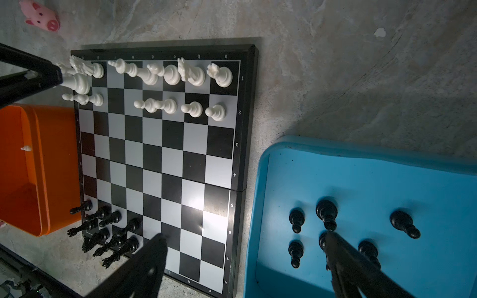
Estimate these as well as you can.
the white pawn at pixel (192, 109) along-axis offset from fingertips	5 inches
the blue tray at pixel (376, 180) lateral offset from jaws	5 inches right
Image-frame vertical shift to point the gripper at the white pawn at pixel (192, 109)	up
side offset from the jaws to the black pawn at pixel (400, 218)	5 inches right
